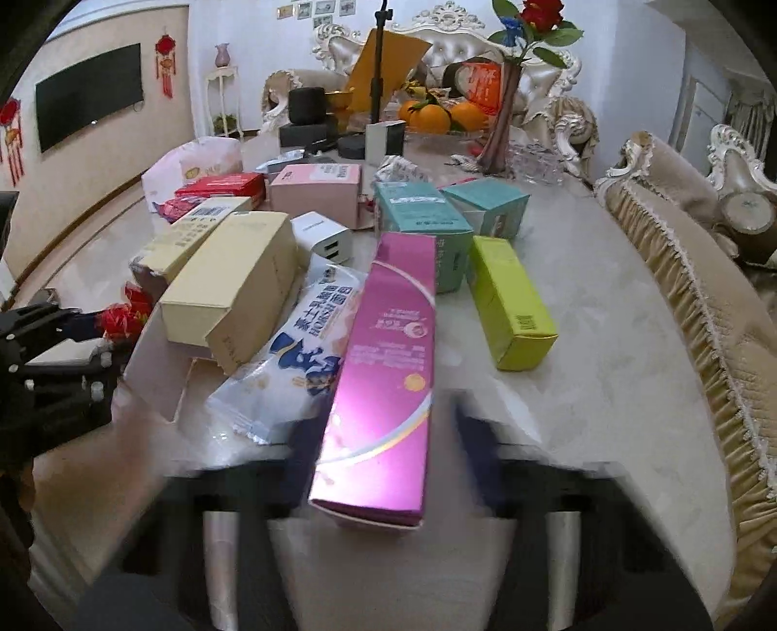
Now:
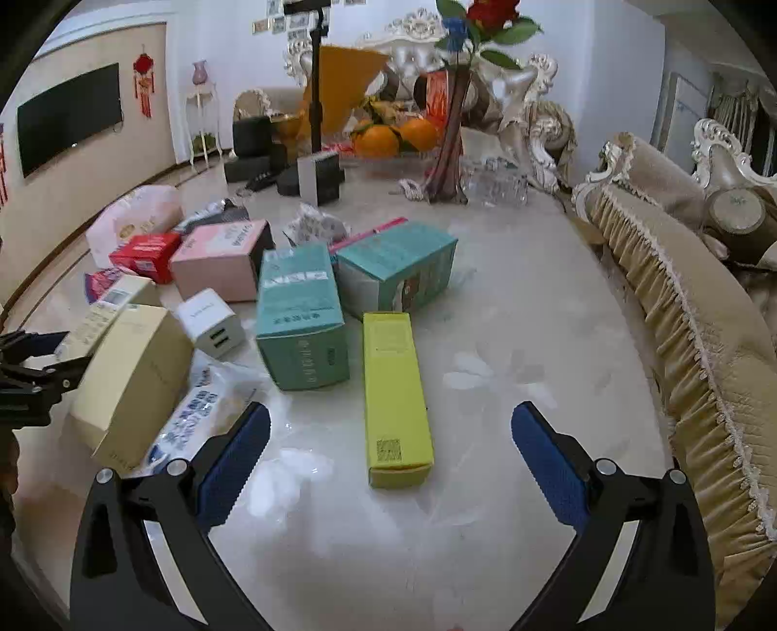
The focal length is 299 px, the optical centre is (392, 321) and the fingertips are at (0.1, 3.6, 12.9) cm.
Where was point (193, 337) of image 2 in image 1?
[308, 245]
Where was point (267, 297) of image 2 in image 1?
[399, 208]
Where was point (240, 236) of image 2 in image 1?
[340, 171]
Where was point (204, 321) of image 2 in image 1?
[316, 234]
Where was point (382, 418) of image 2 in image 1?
[514, 302]
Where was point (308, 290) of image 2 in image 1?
[433, 207]
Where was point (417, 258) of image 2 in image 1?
[507, 201]
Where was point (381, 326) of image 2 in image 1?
[489, 244]
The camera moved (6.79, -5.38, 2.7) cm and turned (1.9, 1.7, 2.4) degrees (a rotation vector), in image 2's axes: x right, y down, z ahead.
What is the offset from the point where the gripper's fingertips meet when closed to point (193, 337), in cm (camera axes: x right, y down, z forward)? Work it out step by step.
Match in image 1: (308, 245)
Lens distortion: too large to triangulate
Estimated depth ~ 16.7 cm
Right of the camera ~ -13.2 cm
Down from the camera ~ 1.1 cm
From the fingertips = (right, down, depth) - fingertips = (-13.2, 1.1, 16.7) - (0.1, 3.6, 12.9) = (-13.3, -2.5, 3.8) cm
Between the fingers? no
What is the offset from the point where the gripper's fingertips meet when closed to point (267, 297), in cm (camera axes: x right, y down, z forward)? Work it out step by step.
Match in image 1: (399, 208)
Lens distortion: small
With the camera's turn undone = (399, 208) rotated by (-1.9, -1.7, -2.4) degrees = (386, 219)
Parallax in x = 386 - 267 = 119 px
Pixels from centre = 386 - 392 = -6 px
Depth = (focal length * move right - pixels from centre * move ahead) / parallax = (299 * 6.79 - (-6) * 2.7) / 119 = (2030.21 - (-16.2)) / 119 = 2046.41 / 119 = 17.2 cm
Right of the camera ~ -7.7 cm
Down from the camera ~ -1.5 cm
From the fingertips = (right, down, depth) - fingertips = (-7.7, -1.5, 17.2) - (0.1, 3.6, 12.9) = (-7.8, -5.1, 4.3) cm
Between the fingers? no
